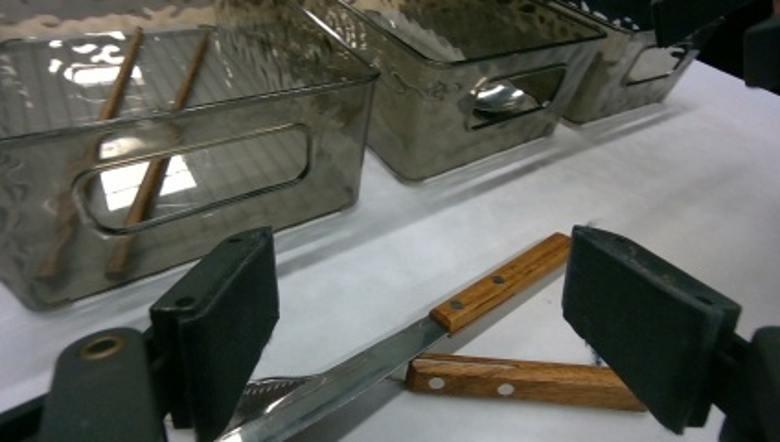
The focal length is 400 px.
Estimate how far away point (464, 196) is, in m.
0.243
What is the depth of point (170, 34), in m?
0.335
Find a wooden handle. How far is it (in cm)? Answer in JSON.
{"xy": [585, 385], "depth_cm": 15.1}
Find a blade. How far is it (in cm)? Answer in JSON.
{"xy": [321, 396], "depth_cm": 13.4}
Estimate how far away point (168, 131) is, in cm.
13.2
